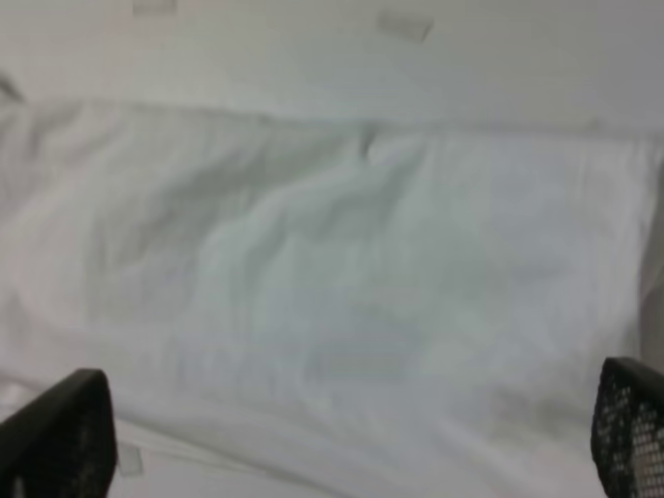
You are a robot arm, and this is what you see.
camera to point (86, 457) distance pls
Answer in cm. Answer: 10.6 centimeters.
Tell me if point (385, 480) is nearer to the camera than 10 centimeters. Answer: no
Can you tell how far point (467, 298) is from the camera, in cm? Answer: I'd estimate 29.4 centimeters.
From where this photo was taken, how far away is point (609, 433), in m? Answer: Close to 0.115 meters.
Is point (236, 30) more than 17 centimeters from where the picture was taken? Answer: yes
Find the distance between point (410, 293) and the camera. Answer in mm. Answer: Close to 300 millimeters.
